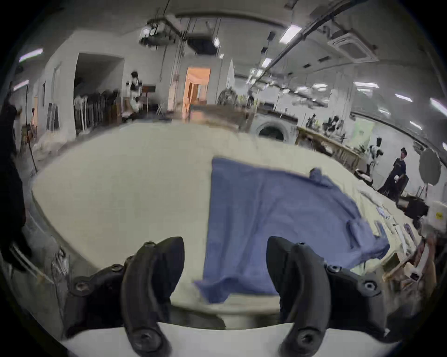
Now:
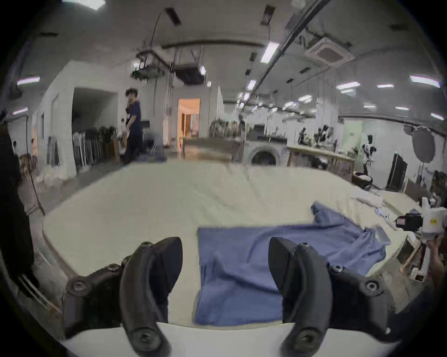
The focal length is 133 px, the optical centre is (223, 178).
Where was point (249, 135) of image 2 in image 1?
[260, 108]
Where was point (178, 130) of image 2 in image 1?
[185, 97]
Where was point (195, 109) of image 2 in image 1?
[204, 79]
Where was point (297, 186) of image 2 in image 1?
[306, 165]
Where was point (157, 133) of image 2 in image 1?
[162, 98]
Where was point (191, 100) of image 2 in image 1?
[201, 70]
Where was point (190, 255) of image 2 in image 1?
[191, 218]
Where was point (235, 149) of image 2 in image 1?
[243, 120]
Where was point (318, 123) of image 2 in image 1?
[329, 113]
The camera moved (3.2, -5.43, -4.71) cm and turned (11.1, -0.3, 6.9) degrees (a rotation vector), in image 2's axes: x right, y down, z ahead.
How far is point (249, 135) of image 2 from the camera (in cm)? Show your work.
Same point in image 1: (260, 108)
Lens distortion: too large to triangulate
Estimated depth ≈ 161.6 cm
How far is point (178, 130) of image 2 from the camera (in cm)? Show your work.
Same point in image 1: (185, 97)
Lens distortion: too large to triangulate
Estimated depth ≈ 631.4 cm
